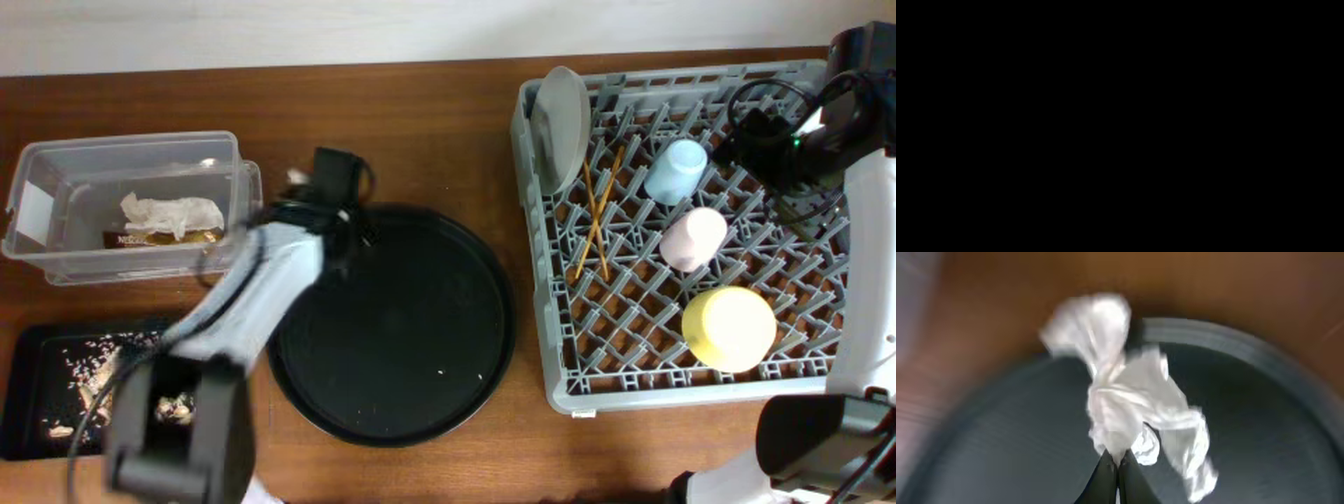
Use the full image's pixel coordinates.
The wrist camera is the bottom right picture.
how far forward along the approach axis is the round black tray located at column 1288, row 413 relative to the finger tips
2.3 in.
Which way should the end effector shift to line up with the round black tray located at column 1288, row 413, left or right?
Right.
